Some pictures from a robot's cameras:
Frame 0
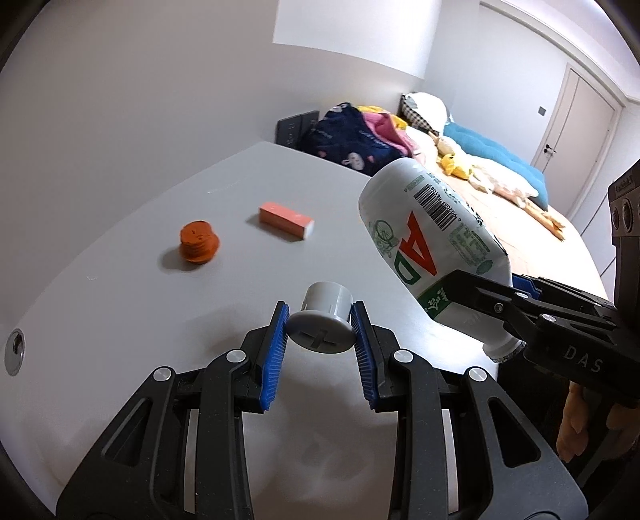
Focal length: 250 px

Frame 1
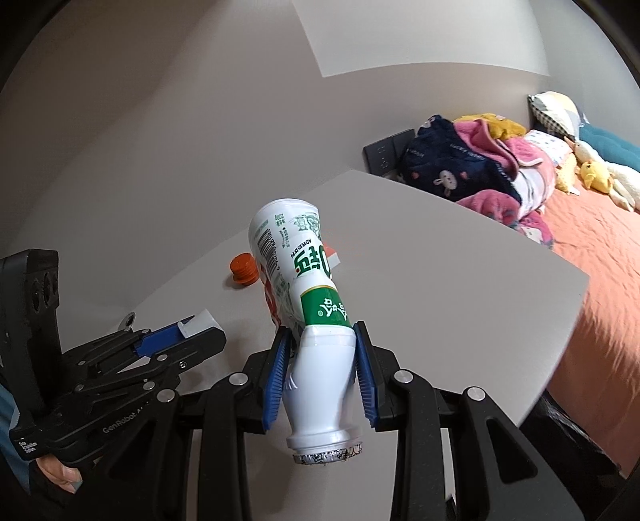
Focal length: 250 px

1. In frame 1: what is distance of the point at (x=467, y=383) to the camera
~15.8 centimeters
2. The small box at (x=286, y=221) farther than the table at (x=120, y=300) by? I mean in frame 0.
~9.1 centimeters
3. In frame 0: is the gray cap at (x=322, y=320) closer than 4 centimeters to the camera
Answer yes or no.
no
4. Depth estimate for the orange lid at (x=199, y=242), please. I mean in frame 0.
~21.6 centimeters
